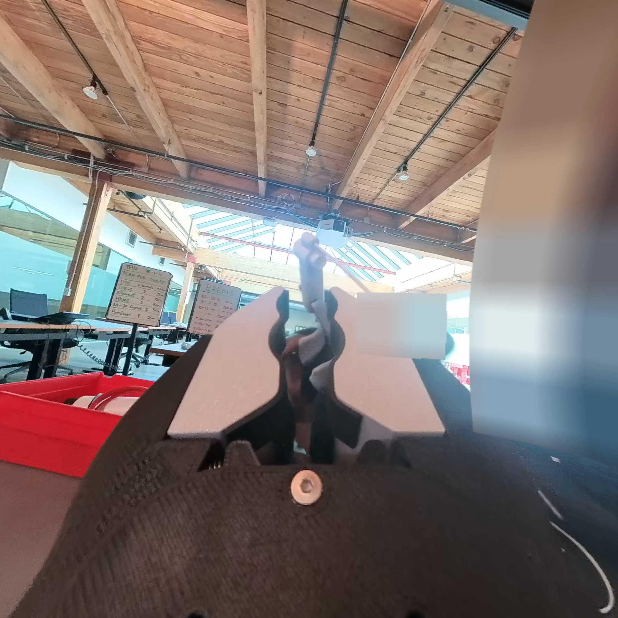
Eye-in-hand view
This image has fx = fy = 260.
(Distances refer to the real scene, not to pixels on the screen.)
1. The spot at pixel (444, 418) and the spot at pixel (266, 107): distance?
3.420 metres
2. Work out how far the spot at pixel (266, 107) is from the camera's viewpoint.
2.700 metres
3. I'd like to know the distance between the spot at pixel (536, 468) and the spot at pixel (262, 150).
3.761 metres
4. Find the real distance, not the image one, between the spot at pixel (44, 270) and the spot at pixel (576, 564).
6.896 metres
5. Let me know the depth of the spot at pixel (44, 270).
4.784 metres
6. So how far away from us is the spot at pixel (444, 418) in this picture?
0.066 metres
